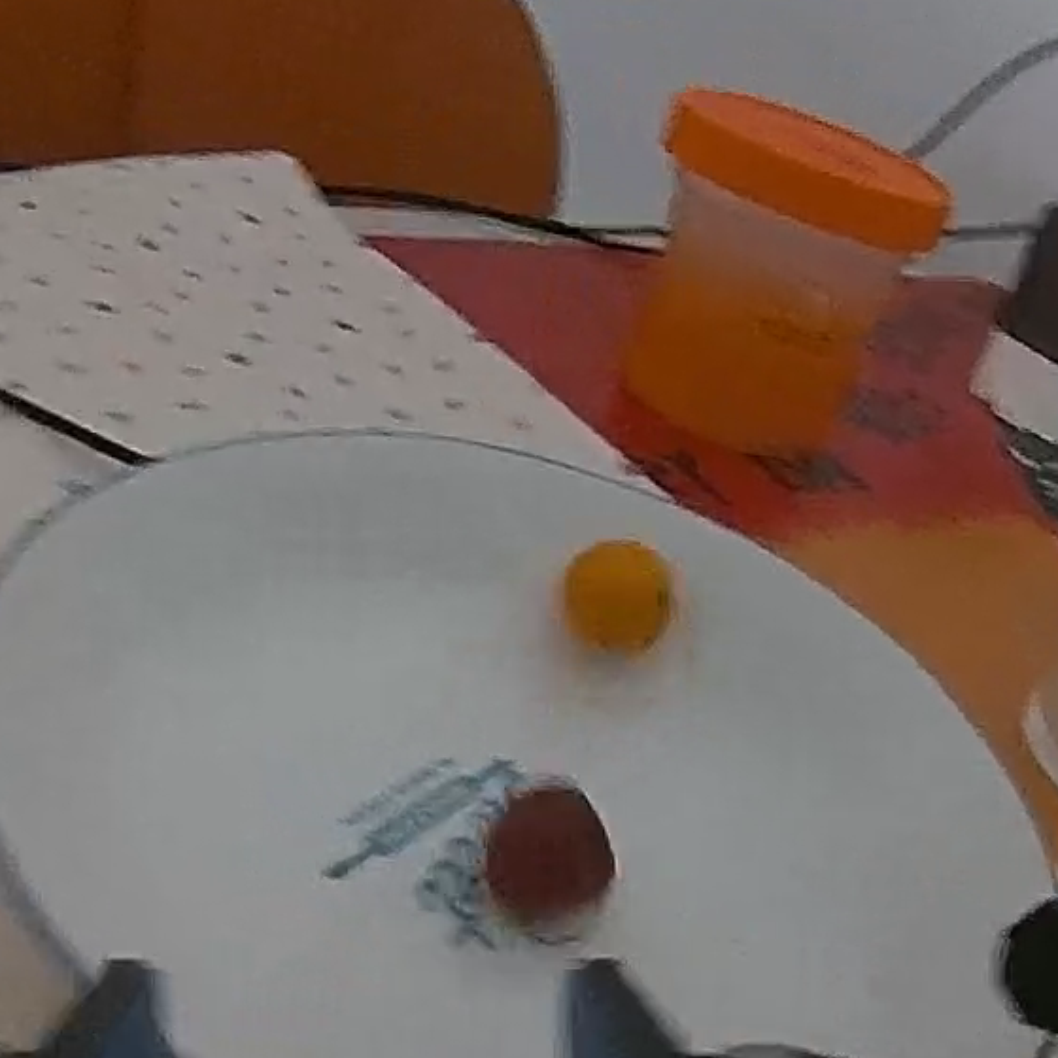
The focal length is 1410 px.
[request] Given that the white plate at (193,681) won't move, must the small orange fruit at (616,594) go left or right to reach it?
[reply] Left.
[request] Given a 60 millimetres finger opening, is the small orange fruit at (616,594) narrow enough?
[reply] Yes.
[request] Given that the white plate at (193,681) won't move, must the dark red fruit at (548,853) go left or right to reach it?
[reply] Left.
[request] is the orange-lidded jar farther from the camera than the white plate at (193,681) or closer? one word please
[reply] Farther.
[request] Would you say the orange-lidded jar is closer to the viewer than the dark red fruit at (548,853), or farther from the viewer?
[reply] Farther.
